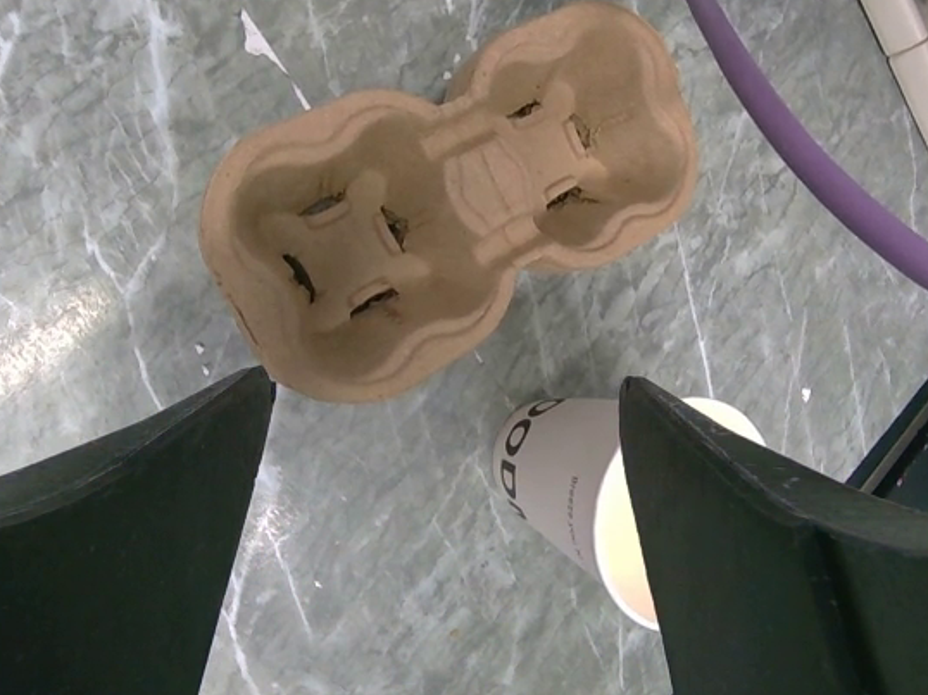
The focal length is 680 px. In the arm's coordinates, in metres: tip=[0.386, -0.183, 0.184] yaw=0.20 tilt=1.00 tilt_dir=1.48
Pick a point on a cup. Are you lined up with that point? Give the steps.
Cup: pixel (558, 450)
Going straight down, the gripper lands at: (339, 372)
Error right in the picture ≈ 0.093 m
Error up in the picture ≈ -0.033 m
Picture right, in the arm's axes = (cos(yaw), sin(yaw)) = (cos(0.20), sin(0.20)) = (0.980, 0.199)
Picture up, in the arm's axes = (-sin(yaw), cos(yaw)) = (-0.199, 0.980)
Move = error right × picture right + error up × picture up = 0.093 × (0.980, 0.199) + (-0.033) × (-0.199, 0.980) = (0.098, -0.014) m
Goal = tip + move = (0.386, -0.183) + (0.098, -0.014) = (0.484, -0.197) m
Length of the move = √(0.098² + (-0.014)²) = 0.099 m
Lined up (within 0.02 m)? 0.099 ≥ 0.02, so no
